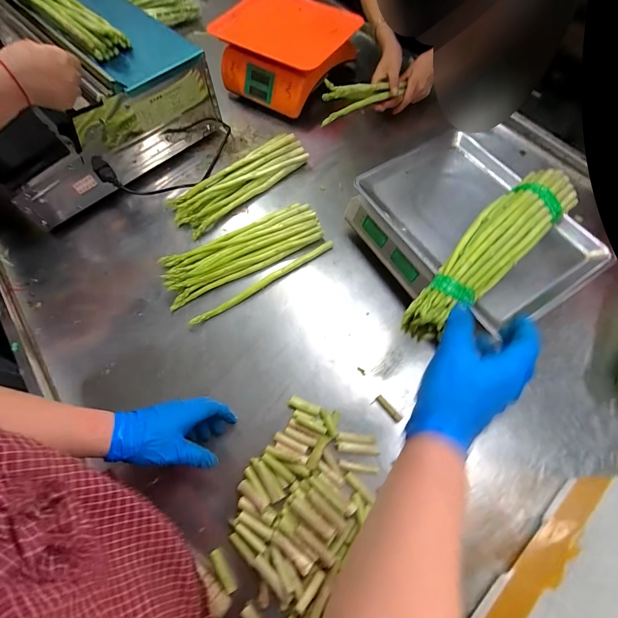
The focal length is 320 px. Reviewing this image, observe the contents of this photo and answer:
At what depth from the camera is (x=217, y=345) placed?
0.542 meters

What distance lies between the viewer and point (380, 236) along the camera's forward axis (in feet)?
1.780

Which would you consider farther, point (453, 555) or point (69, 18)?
point (69, 18)

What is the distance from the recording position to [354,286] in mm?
584

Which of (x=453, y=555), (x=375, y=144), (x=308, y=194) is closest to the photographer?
(x=453, y=555)

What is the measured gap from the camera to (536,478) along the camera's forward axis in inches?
18.03

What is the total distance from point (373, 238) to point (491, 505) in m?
0.437

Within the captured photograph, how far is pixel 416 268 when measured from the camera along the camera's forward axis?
1.633ft

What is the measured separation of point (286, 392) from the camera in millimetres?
511

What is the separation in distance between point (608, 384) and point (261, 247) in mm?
621

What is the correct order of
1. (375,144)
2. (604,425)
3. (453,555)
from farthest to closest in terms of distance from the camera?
(375,144), (604,425), (453,555)

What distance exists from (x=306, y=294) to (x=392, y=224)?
0.617ft

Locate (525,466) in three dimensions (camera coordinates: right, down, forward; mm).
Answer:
(316, 229, 465)

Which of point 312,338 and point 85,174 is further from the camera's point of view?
point 85,174

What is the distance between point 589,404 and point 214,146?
87.5 centimetres

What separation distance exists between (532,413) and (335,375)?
30.9 cm

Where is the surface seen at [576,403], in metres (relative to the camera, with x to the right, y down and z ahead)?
(0.419, 0.148, 0.500)

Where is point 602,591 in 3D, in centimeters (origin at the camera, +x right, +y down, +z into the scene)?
(26.3, 25.3, 28.6)

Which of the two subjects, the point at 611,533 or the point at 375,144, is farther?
the point at 375,144

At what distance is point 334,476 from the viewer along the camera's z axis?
0.440 meters

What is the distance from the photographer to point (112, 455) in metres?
0.355

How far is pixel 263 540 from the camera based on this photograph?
0.413 meters

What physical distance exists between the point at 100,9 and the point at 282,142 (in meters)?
0.527
